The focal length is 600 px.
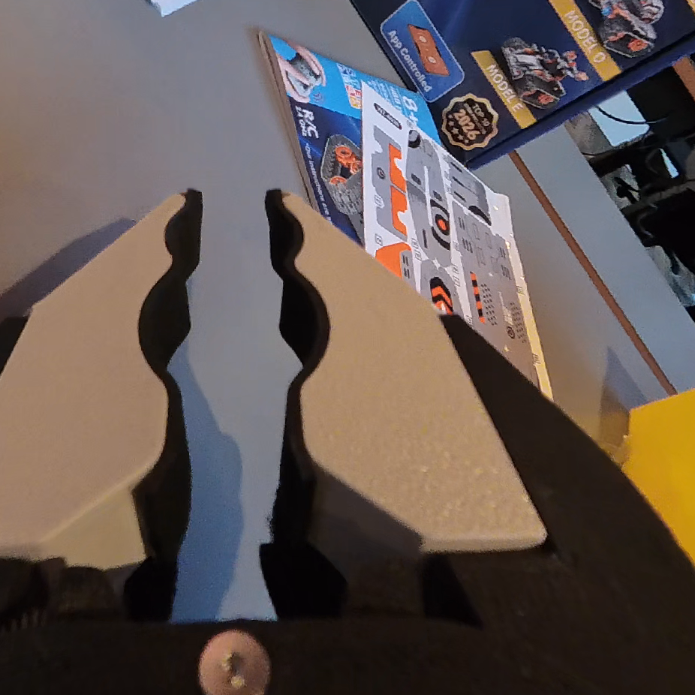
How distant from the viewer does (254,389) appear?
0.18 m

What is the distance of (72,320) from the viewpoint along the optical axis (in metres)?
0.09

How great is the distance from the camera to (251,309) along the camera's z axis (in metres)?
0.19

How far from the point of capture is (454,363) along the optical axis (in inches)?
3.60

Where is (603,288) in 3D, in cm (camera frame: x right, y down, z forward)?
(17.3, -4.8, 46.4)

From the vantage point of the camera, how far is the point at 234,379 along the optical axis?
17.7cm

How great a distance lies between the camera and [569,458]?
0.08 meters

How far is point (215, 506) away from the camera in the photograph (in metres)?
0.16

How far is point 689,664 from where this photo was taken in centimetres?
6.6

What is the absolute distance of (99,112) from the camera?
166mm
